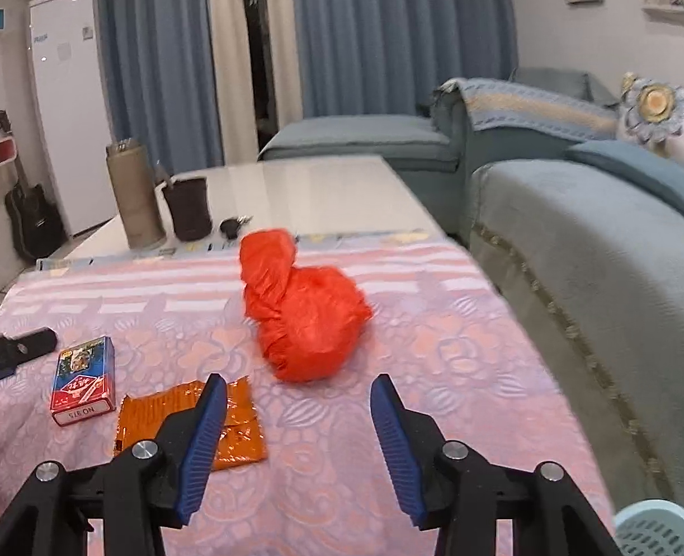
* **point (369, 88) depth estimate:** 1.97 m.
* **point (288, 133) depth estimate:** 1.41 m.
* **point (321, 80) depth estimate:** 1.94 m.
* **point (311, 271) depth estimate:** 0.28 m.
* **point (48, 206) depth estimate:** 1.58 m.
* **point (501, 428) depth estimate:** 0.20 m.
